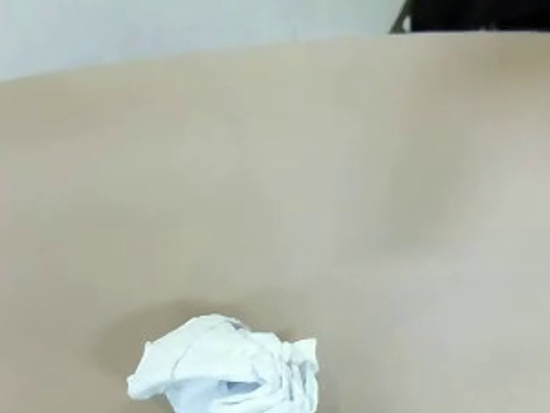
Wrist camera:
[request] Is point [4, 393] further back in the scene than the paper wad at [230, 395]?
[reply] yes
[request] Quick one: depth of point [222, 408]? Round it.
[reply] 13 cm, roughly.
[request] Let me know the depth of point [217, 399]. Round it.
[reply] About 13 cm from the camera.
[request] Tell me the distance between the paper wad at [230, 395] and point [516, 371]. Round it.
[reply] About 9 cm, straight-line.
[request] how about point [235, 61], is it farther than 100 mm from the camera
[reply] yes
